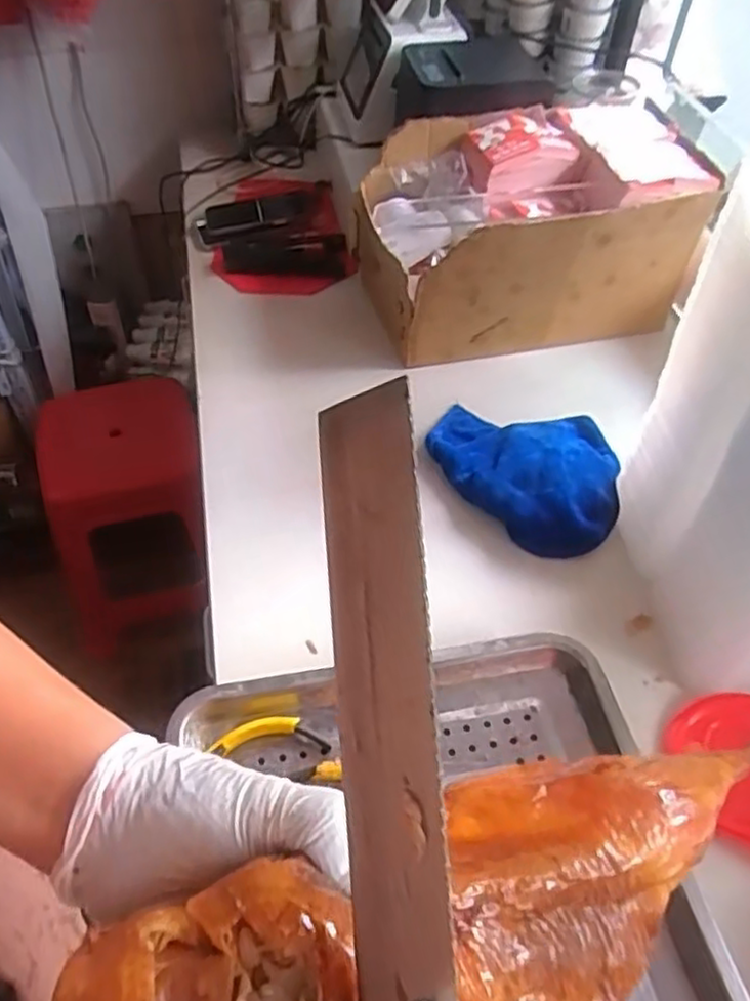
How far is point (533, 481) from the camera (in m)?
0.70
